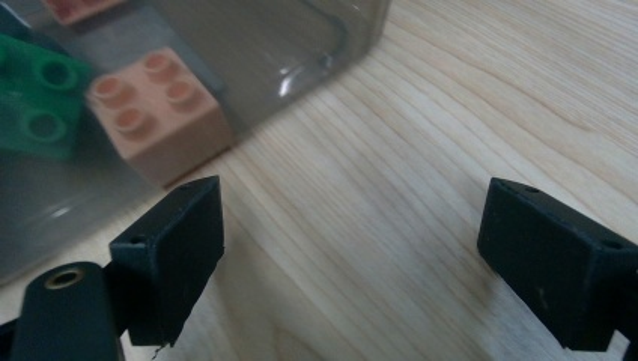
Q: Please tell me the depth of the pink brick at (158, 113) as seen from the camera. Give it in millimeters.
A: around 100 mm
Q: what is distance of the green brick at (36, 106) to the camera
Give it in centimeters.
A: around 9.7 cm
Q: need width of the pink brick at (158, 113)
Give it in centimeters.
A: around 3.1 cm
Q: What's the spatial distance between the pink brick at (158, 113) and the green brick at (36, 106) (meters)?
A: around 0.036 m
